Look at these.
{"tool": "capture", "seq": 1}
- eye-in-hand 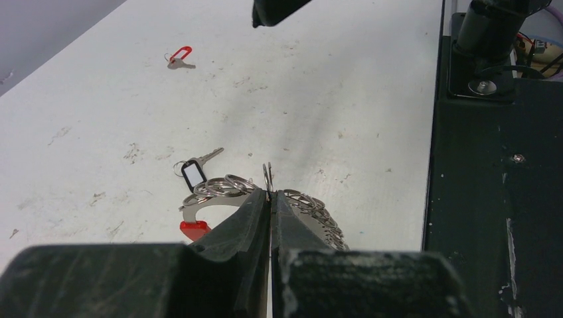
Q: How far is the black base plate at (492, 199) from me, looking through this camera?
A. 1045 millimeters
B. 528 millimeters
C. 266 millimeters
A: C. 266 millimeters
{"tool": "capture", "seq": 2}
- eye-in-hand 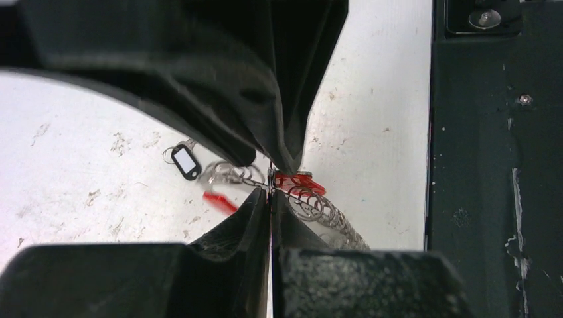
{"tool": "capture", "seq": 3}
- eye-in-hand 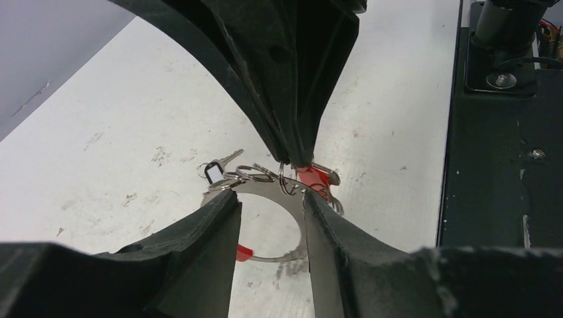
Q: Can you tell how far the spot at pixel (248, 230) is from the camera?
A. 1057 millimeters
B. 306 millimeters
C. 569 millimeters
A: B. 306 millimeters
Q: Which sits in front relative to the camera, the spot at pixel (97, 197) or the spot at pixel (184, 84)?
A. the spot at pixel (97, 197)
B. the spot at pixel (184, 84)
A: A. the spot at pixel (97, 197)
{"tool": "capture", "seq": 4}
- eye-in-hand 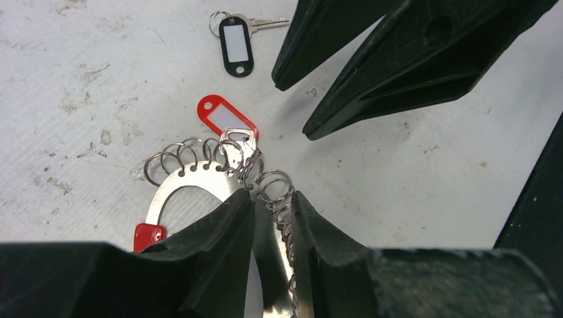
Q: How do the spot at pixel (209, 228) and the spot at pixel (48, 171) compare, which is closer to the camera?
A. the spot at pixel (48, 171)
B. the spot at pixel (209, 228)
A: B. the spot at pixel (209, 228)
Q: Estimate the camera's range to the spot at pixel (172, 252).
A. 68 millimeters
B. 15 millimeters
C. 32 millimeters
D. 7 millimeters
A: A. 68 millimeters
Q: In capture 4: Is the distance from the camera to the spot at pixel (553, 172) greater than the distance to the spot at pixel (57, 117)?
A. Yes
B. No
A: A. Yes
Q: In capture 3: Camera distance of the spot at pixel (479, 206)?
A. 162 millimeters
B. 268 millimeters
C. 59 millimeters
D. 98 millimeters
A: B. 268 millimeters
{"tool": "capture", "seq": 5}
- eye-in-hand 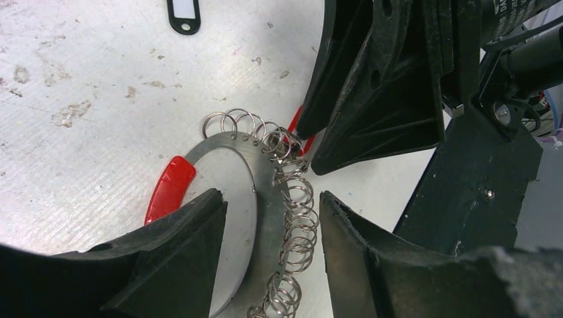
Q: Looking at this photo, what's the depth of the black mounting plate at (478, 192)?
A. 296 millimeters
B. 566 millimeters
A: A. 296 millimeters
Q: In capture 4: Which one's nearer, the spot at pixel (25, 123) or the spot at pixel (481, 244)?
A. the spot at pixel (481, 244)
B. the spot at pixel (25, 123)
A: B. the spot at pixel (25, 123)
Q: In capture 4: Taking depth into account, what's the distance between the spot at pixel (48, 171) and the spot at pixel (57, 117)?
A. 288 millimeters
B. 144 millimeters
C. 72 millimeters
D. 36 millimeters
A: D. 36 millimeters
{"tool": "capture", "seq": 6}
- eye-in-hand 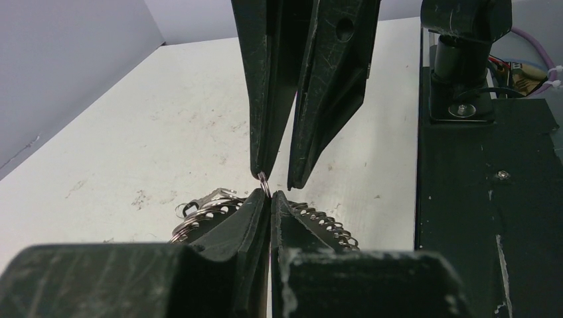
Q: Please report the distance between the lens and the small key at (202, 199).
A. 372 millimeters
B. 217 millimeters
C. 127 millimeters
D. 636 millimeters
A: A. 372 millimeters
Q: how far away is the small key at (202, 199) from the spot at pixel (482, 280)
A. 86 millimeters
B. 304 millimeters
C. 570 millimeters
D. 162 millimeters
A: B. 304 millimeters
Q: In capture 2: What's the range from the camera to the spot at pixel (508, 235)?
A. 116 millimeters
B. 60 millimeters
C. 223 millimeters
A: C. 223 millimeters
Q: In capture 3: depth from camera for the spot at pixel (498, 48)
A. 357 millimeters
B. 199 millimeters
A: A. 357 millimeters
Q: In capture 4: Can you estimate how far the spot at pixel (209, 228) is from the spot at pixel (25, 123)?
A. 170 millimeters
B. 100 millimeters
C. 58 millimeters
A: A. 170 millimeters
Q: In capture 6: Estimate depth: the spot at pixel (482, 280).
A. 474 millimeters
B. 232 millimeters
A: B. 232 millimeters
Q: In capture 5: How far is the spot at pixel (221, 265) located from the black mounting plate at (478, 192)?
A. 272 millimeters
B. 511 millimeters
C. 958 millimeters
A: A. 272 millimeters
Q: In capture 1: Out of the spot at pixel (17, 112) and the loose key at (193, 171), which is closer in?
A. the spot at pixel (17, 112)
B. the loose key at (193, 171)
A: B. the loose key at (193, 171)
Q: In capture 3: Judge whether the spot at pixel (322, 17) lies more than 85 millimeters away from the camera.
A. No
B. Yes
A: B. Yes
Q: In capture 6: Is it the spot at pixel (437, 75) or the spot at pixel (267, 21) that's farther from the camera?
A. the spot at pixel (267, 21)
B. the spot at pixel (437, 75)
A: B. the spot at pixel (437, 75)
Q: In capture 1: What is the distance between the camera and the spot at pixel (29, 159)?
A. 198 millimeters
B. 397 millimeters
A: B. 397 millimeters
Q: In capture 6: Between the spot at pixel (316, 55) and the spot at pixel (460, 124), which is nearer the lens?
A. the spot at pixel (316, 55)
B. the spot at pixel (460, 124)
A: A. the spot at pixel (316, 55)
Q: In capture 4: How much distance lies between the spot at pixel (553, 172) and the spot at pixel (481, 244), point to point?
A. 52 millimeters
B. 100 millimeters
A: B. 100 millimeters
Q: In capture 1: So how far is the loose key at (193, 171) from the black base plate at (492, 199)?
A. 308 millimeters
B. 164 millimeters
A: A. 308 millimeters
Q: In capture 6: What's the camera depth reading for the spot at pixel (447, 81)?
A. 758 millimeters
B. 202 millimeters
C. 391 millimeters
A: C. 391 millimeters
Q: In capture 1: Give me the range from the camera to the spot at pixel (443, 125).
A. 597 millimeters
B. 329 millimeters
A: B. 329 millimeters
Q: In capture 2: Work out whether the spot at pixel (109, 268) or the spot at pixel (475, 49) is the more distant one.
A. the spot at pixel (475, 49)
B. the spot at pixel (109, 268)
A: A. the spot at pixel (475, 49)
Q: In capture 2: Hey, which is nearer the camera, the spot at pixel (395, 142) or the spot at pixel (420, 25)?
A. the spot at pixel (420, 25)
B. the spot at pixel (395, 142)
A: B. the spot at pixel (395, 142)
